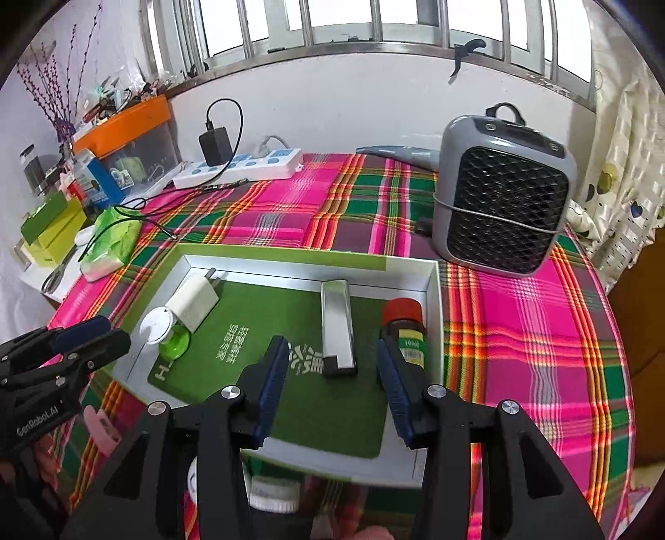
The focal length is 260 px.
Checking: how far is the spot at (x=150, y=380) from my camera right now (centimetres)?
16.1
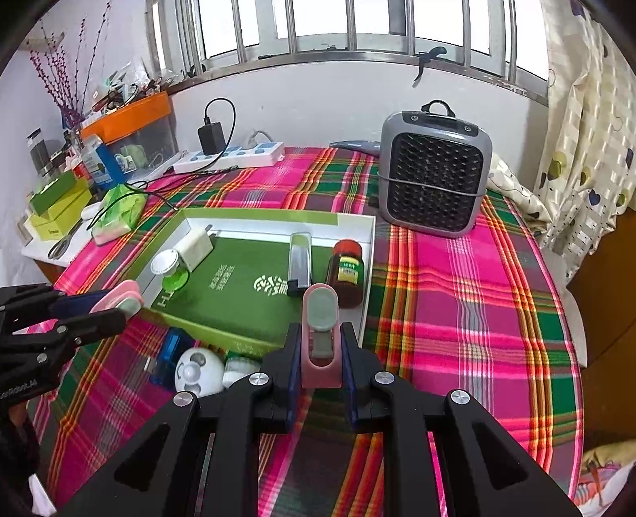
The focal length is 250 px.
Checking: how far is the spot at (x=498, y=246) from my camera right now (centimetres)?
24.9
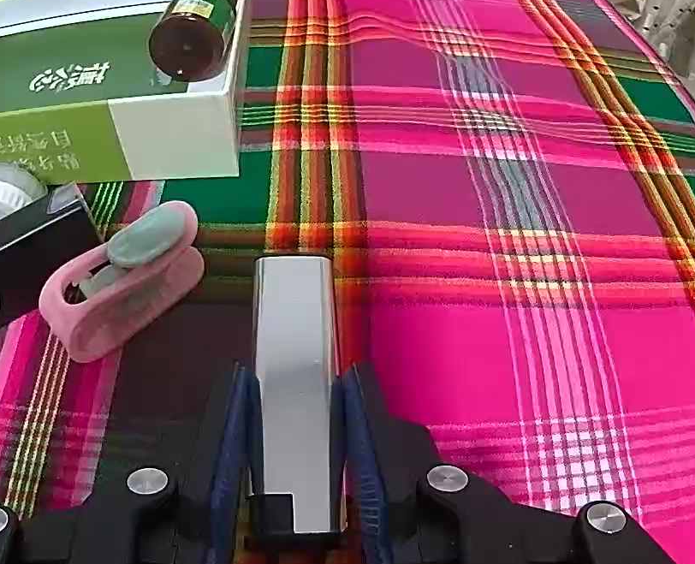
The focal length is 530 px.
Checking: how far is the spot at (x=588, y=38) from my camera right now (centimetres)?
25.6
